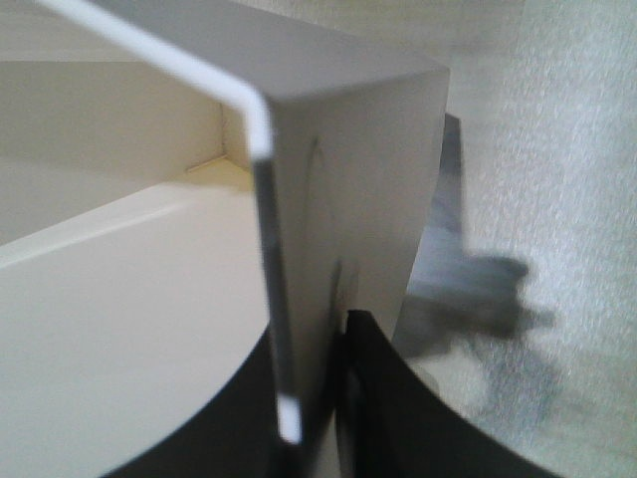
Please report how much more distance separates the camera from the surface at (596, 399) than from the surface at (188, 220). Close to 18.3 cm.
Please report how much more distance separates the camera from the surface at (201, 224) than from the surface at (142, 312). Close to 13.6 cm.
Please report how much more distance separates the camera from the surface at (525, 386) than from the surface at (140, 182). Close to 18.4 cm.
